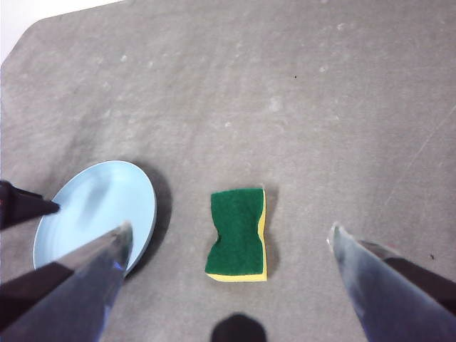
[request] sideways move needed to align with the sponge at x=236, y=258 in centimetres?
[reply] right 0.4cm
[request] Test item: indicate whether the plate at x=112, y=192 is located left or right of the gripper.
[reply] left
[request] How far forward until the jaws are level with the sponge at x=236, y=258 in centimetres?
[reply] 17.1cm
[request] How far must the end effector move forward until its tips are level with the plate at x=112, y=192 in centimetres?
[reply] 32.4cm
